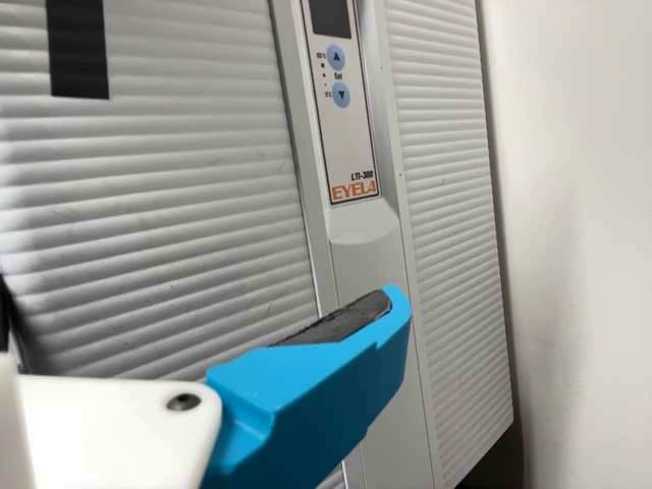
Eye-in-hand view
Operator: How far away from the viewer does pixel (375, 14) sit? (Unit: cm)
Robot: approximately 12.3 cm
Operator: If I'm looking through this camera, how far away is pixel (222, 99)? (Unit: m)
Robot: approximately 0.103 m
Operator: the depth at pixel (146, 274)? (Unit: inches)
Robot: approximately 3.8 in
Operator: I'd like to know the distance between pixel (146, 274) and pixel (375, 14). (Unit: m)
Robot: approximately 0.088 m
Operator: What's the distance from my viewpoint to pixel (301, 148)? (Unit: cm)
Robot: approximately 11.3 cm
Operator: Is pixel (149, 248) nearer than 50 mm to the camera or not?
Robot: no
